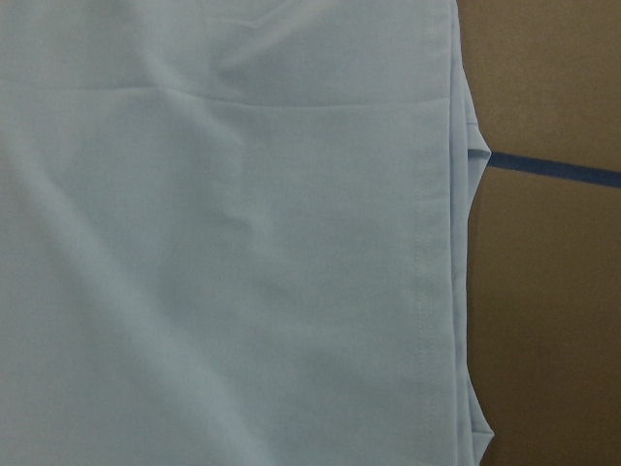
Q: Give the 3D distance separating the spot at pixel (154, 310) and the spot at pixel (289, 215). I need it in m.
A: ~0.102 m
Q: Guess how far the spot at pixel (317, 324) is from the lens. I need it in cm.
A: ~26.2 cm
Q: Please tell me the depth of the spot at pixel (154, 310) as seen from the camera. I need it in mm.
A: ~277 mm
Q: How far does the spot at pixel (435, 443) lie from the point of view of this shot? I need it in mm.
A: ~244 mm
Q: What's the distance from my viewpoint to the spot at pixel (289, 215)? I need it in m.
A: ~0.277 m
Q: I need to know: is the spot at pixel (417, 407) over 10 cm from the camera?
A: Yep
